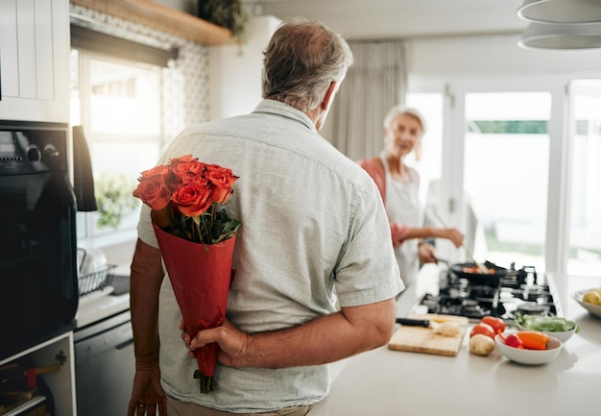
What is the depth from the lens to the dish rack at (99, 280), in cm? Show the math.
Edges: (78, 281), (116, 266)
Physical size across the view ≈ 18.3 cm
Apparent size = √((116 − 78)² + (281 − 266)²) = 41 px
Focal length ≈ 610 px
Depth = focal length × physical size ÷ apparent size = 610 × 18.3 ÷ 41 = 272.3 cm
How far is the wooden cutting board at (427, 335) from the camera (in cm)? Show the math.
Edges: (395, 330), (463, 337)
Physical size across the view ≈ 21.0 cm
Apparent size = √((463 − 395)² + (337 − 330)²) = 68 px
Depth = focal length × physical size ÷ apparent size = 610 × 21.0 ÷ 68 = 188.4 cm
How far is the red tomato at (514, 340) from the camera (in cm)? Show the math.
Edges: (504, 341), (521, 341)
Physical size across the view ≈ 5.1 cm
Apparent size = 521 − 504 = 17 px
Depth = focal length × physical size ÷ apparent size = 610 × 5.1 ÷ 17 = 183.0 cm
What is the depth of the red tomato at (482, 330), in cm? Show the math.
Edges: (470, 333), (495, 333)
Physical size across the view ≈ 7.9 cm
Apparent size = 495 − 470 = 25 px
Depth = focal length × physical size ÷ apparent size = 610 × 7.9 ÷ 25 = 192.8 cm
